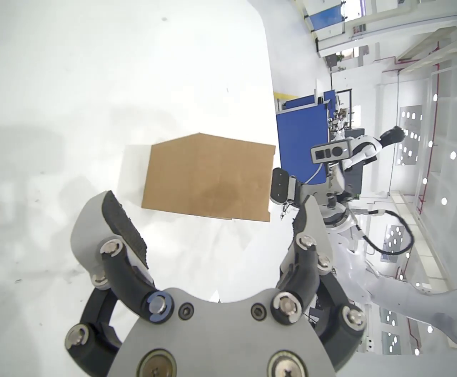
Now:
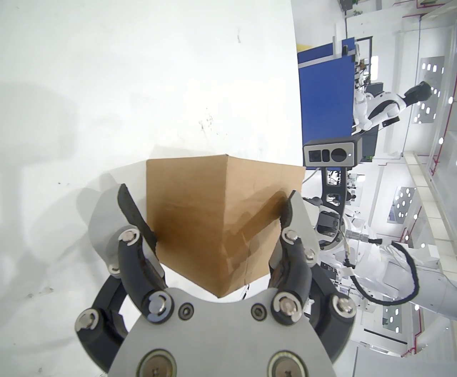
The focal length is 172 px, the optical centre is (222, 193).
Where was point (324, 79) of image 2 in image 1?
[302, 122]
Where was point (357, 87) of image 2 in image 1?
[337, 130]
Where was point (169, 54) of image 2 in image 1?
[180, 97]
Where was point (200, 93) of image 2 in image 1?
[197, 120]
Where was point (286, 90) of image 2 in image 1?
[262, 127]
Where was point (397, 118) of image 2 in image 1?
[374, 158]
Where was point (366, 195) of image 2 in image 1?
hidden
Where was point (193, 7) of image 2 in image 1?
[196, 72]
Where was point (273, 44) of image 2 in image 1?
[251, 95]
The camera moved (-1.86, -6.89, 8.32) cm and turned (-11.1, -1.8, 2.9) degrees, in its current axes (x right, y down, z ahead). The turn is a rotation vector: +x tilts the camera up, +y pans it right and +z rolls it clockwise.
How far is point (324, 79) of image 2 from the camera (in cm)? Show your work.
In image 1: (302, 122)
Lens distortion: too large to triangulate
Estimated depth ≈ 81.1 cm
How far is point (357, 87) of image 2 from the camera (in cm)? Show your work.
In image 1: (337, 130)
Lens distortion: too large to triangulate
Estimated depth ≈ 156.6 cm
